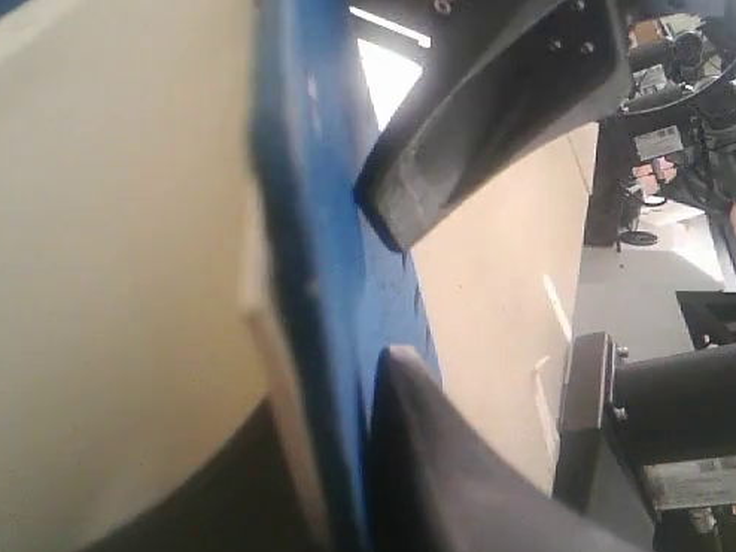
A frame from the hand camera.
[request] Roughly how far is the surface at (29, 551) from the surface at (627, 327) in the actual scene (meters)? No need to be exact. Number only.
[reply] 1.21
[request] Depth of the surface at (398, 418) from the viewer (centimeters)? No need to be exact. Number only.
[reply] 9
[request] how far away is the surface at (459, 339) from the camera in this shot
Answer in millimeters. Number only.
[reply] 346
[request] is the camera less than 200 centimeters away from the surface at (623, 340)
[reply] Yes
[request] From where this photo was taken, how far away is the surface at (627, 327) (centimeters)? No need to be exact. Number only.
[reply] 124
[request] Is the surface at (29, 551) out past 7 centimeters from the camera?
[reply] Yes
